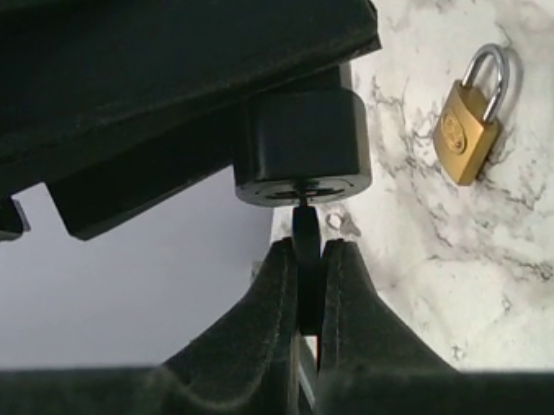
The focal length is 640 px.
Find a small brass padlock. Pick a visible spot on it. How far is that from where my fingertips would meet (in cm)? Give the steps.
Where the fingertips would meet: at (324, 257), depth ~ 14.9 cm
Small brass padlock: at (466, 128), depth ~ 26.9 cm
Ahead = object depth - fingertip depth = 26.9 - 14.9 = 12.0 cm
Right of the fingertips ~ 5.5 cm
Down from the fingertips ~ -3.8 cm
Distance = sqrt(ahead**2 + right**2 + down**2) = sqrt(12.0**2 + 5.5**2 + (-3.8)**2) = 13.7 cm
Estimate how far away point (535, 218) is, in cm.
23.7
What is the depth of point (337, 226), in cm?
46.0
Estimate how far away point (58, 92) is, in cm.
10.2
